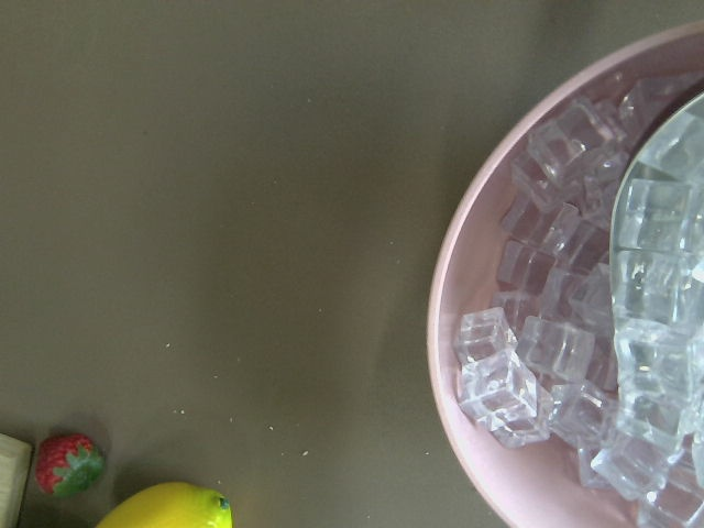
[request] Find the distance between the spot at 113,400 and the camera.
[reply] 29.3 cm.
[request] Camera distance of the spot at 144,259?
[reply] 27.8 cm.
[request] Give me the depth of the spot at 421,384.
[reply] 27.9 cm.
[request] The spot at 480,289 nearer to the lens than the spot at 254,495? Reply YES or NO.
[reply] YES.
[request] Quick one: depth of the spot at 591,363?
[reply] 21.2 cm.
